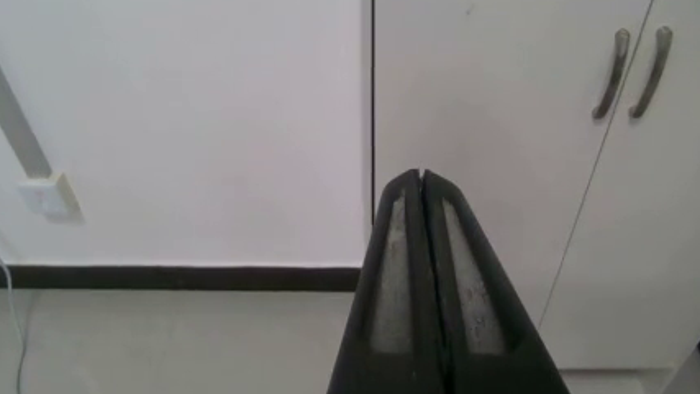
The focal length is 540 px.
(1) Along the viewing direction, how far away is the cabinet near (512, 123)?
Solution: Roughly 57.4 cm
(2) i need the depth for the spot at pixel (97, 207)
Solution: Roughly 107.7 cm
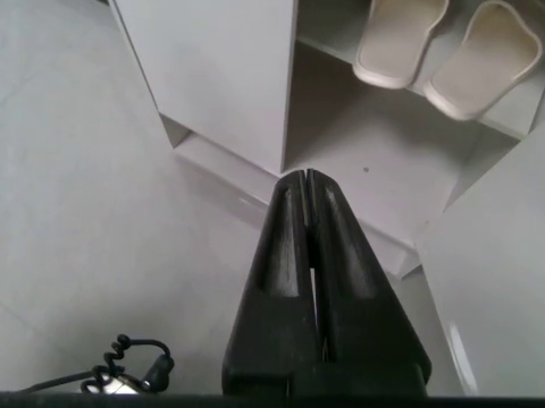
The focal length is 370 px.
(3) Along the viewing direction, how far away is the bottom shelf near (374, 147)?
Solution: Roughly 72.0 cm
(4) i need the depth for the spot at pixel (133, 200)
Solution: Roughly 87.0 cm
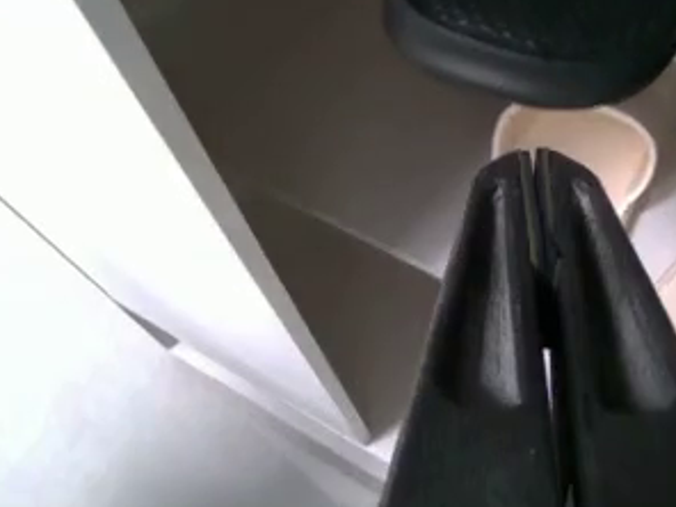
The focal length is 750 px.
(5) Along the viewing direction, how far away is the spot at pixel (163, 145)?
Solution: Roughly 31.4 cm
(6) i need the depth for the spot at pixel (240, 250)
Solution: Roughly 39.4 cm
